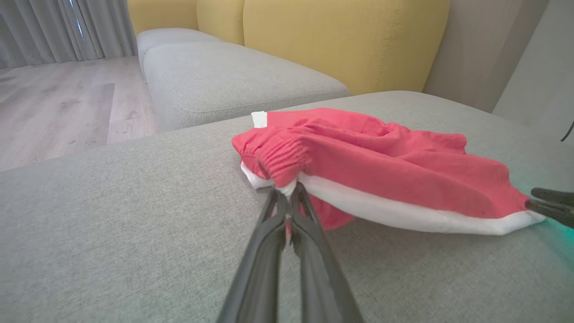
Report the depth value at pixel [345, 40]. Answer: Maybe 754 mm.
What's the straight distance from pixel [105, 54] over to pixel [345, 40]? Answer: About 3225 mm, straight-line.
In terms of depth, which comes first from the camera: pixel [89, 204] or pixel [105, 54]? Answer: Looks like pixel [89, 204].
